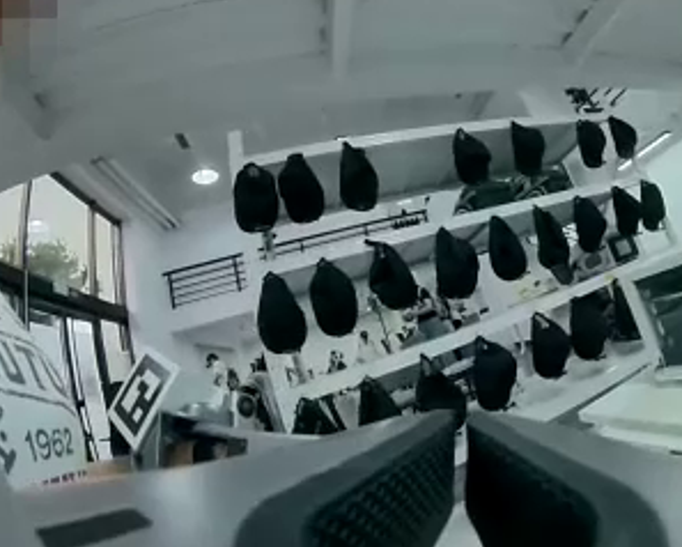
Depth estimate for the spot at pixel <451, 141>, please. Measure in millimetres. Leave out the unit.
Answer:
1405
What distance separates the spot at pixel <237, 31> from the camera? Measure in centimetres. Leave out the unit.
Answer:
180.0
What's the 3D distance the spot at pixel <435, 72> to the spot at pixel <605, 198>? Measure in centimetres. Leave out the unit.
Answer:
146.9
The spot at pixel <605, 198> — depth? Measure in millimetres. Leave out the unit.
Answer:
1310
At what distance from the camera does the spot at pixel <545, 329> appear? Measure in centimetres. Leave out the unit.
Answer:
109.9
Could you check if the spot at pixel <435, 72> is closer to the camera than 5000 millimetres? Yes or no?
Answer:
Yes
